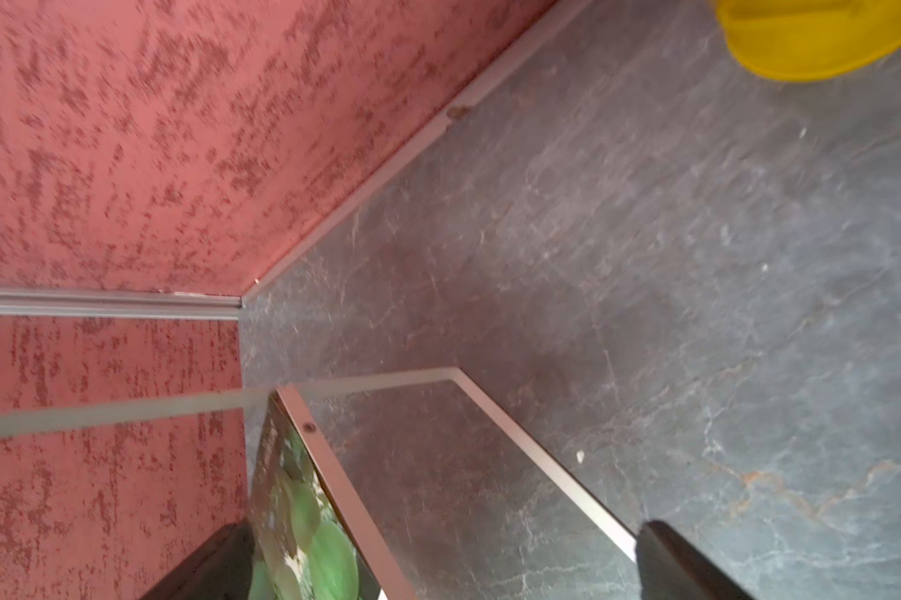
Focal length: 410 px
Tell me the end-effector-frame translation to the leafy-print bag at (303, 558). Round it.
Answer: 0.07m left / 0.11m down / 0.07m forward
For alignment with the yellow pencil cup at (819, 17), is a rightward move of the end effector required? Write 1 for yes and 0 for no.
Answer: 1
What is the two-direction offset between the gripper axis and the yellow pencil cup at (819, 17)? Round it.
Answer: 0.14m right / 0.11m up
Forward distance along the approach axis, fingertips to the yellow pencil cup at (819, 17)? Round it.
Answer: Around 0.12m
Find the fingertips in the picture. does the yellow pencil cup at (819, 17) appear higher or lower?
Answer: Higher
